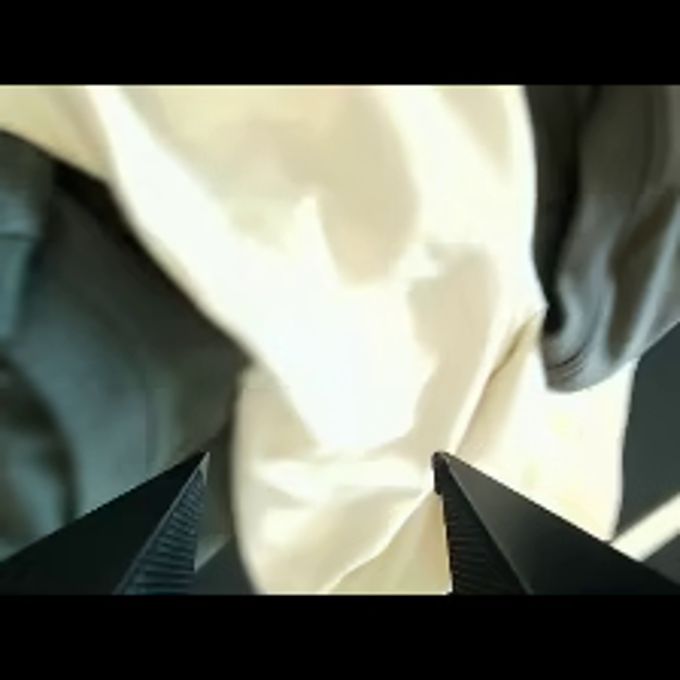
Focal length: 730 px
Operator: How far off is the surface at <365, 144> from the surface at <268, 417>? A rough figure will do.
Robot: 9 centimetres
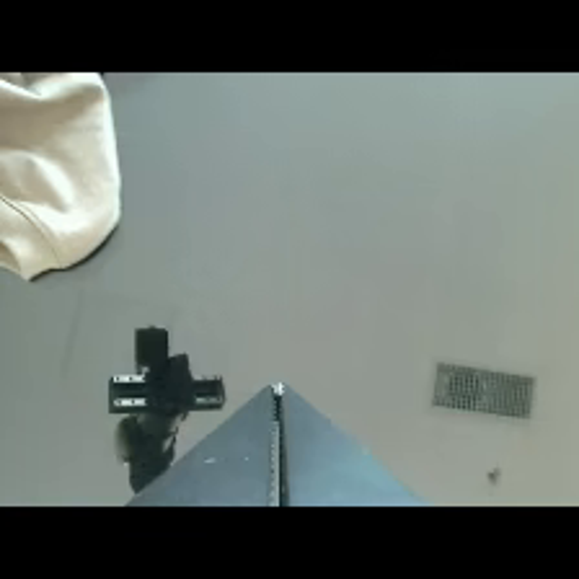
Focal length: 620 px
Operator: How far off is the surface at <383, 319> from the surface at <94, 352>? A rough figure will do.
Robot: 20 centimetres
